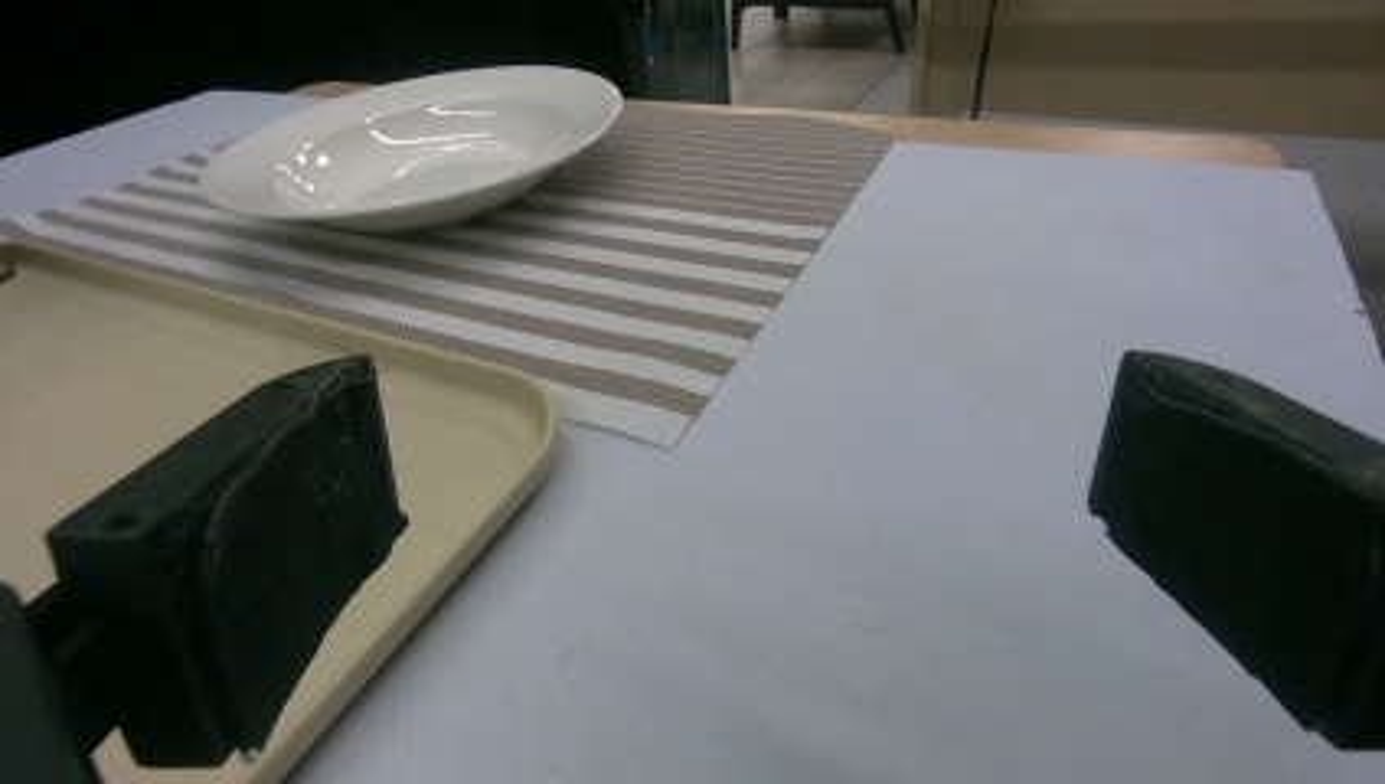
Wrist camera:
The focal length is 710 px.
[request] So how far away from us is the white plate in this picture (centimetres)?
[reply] Roughly 42.0 centimetres from the viewpoint.
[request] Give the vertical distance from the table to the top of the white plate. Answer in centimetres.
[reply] It reaches 3.4 centimetres.
